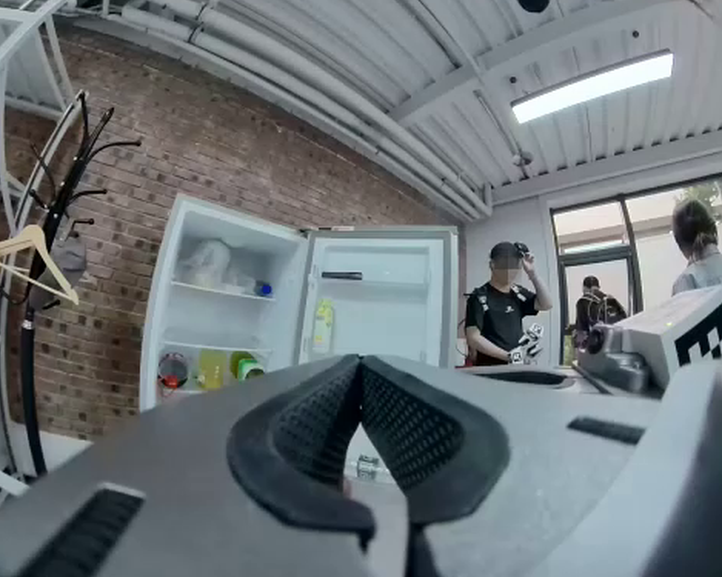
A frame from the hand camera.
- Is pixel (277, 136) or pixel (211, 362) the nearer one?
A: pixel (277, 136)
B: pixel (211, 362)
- B: pixel (211, 362)
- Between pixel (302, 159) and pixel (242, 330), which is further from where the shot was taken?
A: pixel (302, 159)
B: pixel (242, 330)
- A: pixel (302, 159)
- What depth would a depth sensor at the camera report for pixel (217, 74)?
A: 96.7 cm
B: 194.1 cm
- A: 96.7 cm
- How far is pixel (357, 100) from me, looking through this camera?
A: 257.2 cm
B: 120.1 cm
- B: 120.1 cm
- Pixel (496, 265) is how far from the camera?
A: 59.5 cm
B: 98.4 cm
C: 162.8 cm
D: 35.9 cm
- B: 98.4 cm
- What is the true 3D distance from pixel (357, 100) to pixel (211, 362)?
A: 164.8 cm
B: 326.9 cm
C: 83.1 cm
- A: 164.8 cm
